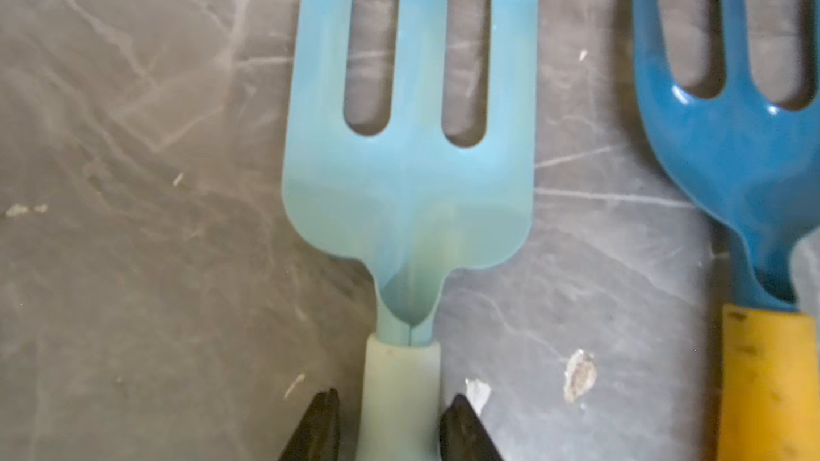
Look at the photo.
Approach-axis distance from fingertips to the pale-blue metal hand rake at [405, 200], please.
About 23 mm, forward only.
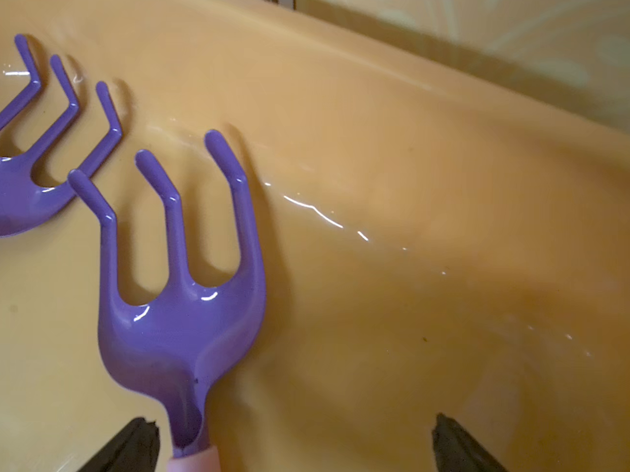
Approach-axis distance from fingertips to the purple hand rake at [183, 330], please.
About 47 mm, forward only.
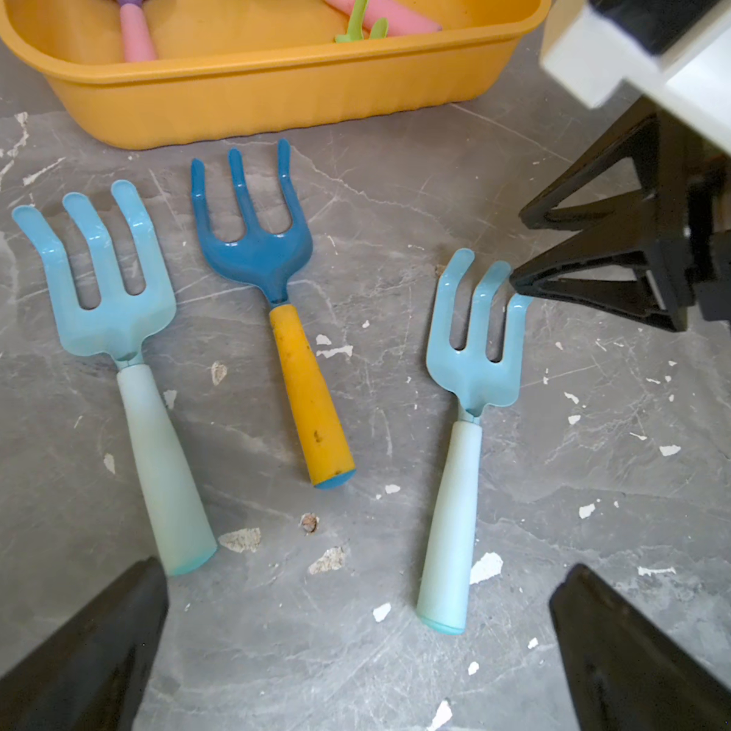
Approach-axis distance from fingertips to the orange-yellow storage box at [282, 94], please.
About 243 mm, forward only.
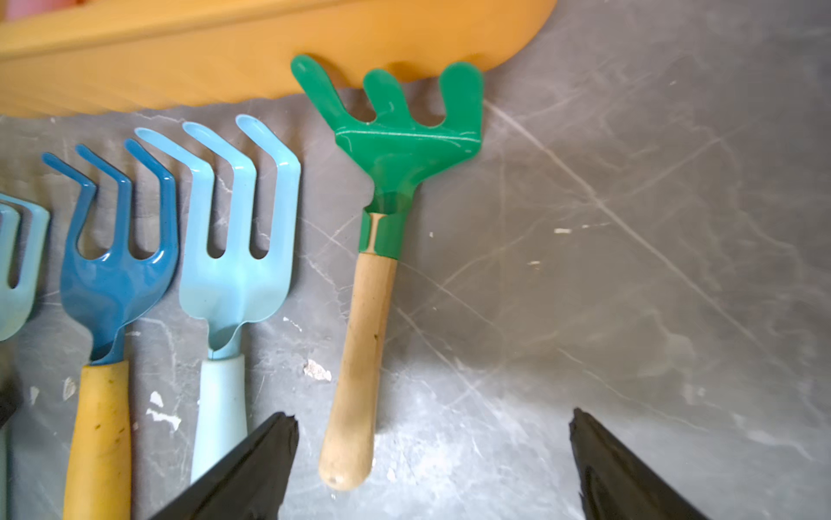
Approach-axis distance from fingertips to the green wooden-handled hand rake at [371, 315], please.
About 40 mm, forward only.
